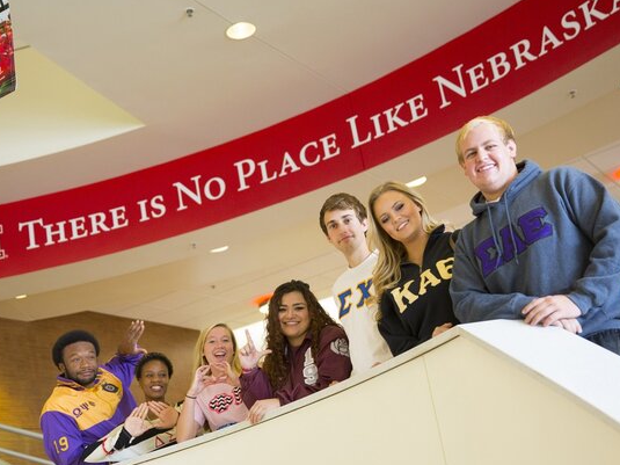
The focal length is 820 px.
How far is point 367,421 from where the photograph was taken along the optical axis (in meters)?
2.26

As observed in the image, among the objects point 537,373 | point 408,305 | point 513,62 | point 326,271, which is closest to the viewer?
point 537,373

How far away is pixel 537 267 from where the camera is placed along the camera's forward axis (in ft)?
7.67

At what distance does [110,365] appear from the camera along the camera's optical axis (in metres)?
4.76

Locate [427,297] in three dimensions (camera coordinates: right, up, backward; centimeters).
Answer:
(41, -23, -286)

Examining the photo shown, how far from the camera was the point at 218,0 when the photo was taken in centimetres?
460

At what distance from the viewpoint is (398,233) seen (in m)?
3.03

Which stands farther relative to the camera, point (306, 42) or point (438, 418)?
point (306, 42)

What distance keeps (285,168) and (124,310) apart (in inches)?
171

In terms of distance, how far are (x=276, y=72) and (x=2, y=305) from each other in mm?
4070

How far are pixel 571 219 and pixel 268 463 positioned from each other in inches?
46.7

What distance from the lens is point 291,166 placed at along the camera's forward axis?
5.81 meters

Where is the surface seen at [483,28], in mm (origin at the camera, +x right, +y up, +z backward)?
(1086, 1275, -5135)

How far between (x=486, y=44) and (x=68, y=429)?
3.28m

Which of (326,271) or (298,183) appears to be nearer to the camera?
(298,183)

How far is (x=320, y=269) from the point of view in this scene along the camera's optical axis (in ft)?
30.2

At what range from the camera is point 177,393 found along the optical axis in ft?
33.1

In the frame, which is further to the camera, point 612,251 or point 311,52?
point 311,52

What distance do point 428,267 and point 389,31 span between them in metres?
2.72

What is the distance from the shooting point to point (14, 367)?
27.2ft

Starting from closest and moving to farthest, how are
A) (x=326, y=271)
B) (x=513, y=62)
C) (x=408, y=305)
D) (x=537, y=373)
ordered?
(x=537, y=373) < (x=408, y=305) < (x=513, y=62) < (x=326, y=271)

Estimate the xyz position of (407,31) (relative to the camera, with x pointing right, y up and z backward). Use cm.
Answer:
(62, 129, -527)

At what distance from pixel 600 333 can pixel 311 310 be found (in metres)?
1.45
